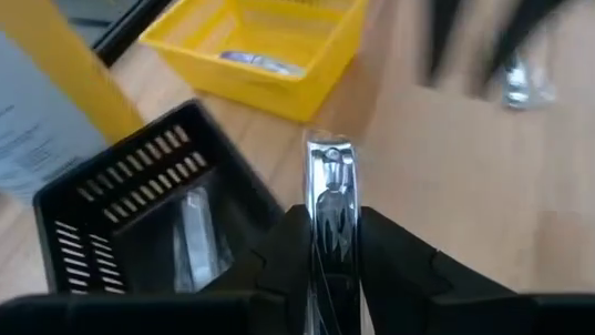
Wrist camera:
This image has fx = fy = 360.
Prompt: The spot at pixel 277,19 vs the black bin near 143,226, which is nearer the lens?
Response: It's the black bin near 143,226.

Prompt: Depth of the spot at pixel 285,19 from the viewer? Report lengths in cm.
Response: I'd estimate 32.2 centimeters.

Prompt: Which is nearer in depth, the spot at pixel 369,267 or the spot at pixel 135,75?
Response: The spot at pixel 369,267, it seems.

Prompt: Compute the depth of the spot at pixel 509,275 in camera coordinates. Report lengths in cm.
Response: I'd say 18.4 centimeters.

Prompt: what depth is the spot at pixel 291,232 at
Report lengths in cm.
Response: 8.6 centimeters.

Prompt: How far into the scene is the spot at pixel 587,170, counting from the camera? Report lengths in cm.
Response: It's roughly 20.7 centimeters from the lens.

